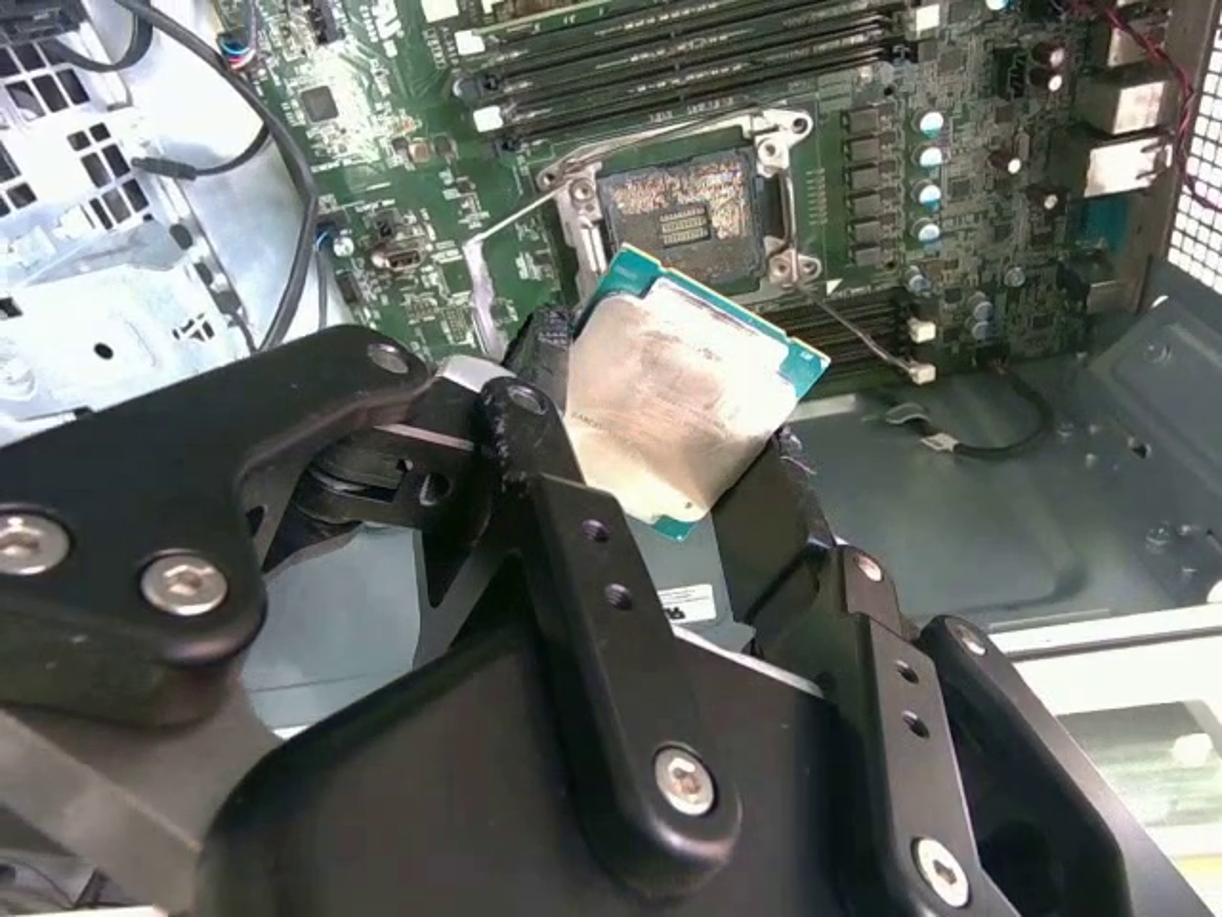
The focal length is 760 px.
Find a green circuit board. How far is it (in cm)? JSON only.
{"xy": [430, 109], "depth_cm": 27.2}
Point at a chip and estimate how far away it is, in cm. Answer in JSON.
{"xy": [316, 100], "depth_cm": 27.0}
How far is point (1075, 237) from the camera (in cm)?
29.5
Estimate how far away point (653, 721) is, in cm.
6.6
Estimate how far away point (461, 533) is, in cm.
10.8
